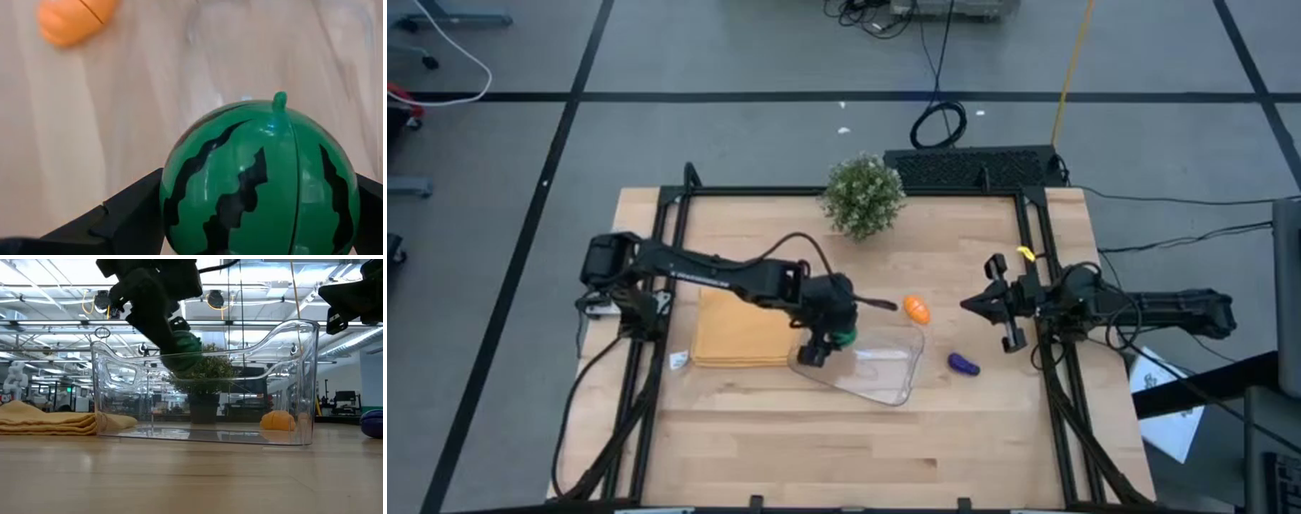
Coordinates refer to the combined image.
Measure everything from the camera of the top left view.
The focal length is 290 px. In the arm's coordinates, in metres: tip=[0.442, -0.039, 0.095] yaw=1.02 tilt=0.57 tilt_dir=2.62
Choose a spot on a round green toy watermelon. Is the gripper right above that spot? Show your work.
Round green toy watermelon: pixel (259, 193)
Spot straight below the gripper: (259, 184)
Error right in the picture ~ -0.003 m
Error up in the picture ~ -0.004 m
Picture right, in the arm's axes = (cos(yaw), sin(yaw)) = (cos(1.02), sin(1.02)) = (0.523, 0.852)
Picture up, in the arm's axes = (-sin(yaw), cos(yaw)) = (-0.852, 0.523)
Move = error right * picture right + error up * picture up = -0.003 * (0.523, 0.852) + (-0.004) * (-0.852, 0.523) = (0.002, -0.005) m
Goal = tip + move = (0.442, -0.039) + (0.002, -0.005) = (0.444, -0.044) m
Length of the move = sqrt(0.002**2 + (-0.005)**2) = 0.005 m
Lined up (within 0.02 m)? 0.005 < 0.02, so yes
